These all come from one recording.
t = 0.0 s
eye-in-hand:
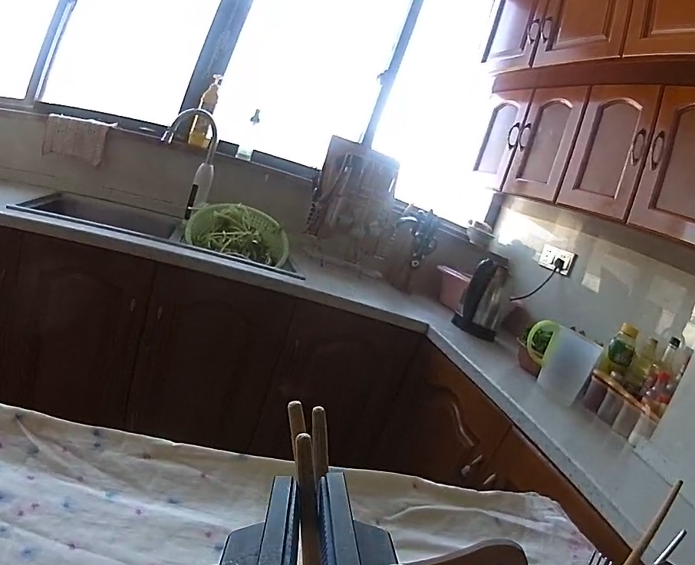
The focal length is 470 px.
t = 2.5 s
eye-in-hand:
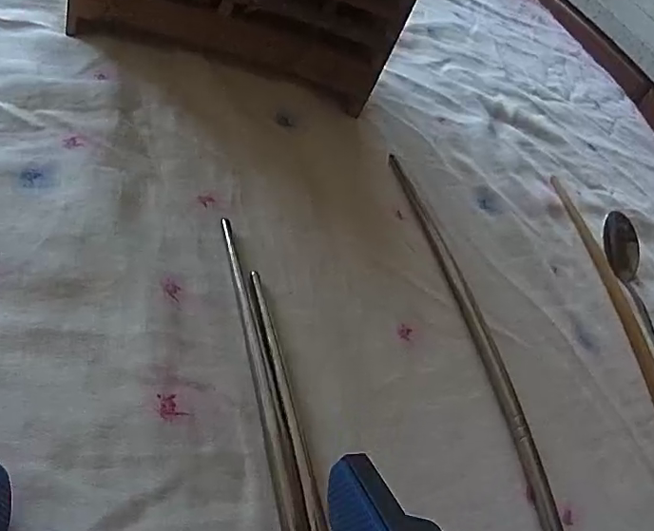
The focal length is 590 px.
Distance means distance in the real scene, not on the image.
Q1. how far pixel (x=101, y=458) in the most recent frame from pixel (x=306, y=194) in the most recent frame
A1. 0.126 m.

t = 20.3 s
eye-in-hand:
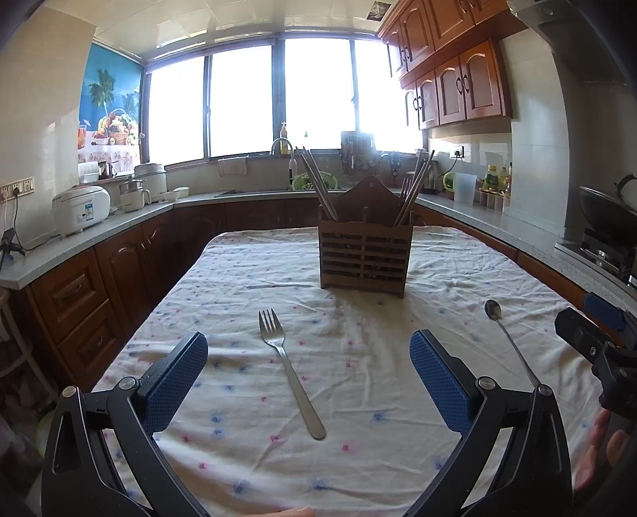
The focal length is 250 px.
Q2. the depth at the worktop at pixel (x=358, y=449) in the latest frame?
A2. 0.153 m.

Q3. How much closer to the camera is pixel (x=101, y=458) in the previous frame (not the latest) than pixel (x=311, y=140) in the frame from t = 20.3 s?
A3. 1.806 m.

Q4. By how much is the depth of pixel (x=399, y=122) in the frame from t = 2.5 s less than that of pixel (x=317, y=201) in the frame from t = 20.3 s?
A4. 1.115 m.

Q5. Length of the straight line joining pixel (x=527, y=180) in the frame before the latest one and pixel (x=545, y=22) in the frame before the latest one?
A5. 0.366 m.

